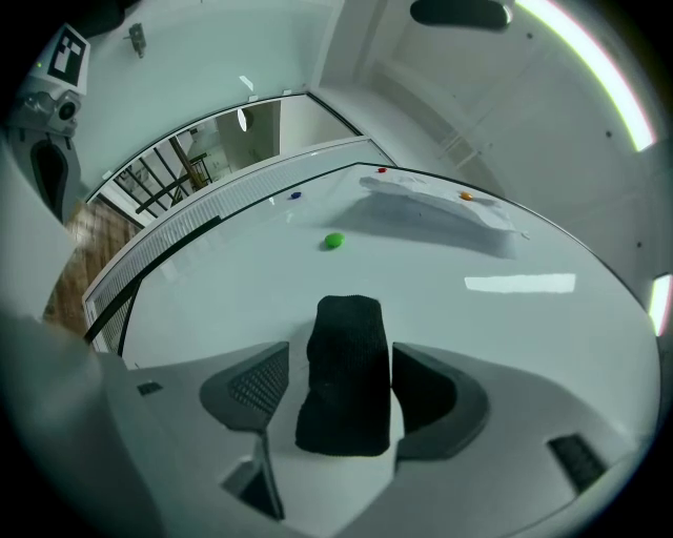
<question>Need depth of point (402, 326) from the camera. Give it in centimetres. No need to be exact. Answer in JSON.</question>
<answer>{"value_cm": 12}</answer>
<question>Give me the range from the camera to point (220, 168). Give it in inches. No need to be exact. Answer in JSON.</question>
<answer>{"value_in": 90}</answer>
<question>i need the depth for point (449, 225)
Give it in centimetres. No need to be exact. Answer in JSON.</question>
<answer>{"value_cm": 21}</answer>
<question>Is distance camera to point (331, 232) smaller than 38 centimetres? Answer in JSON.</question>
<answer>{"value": true}</answer>
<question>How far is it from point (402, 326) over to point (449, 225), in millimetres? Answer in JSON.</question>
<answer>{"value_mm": 192}</answer>
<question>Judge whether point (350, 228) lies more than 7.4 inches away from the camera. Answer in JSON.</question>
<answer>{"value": true}</answer>
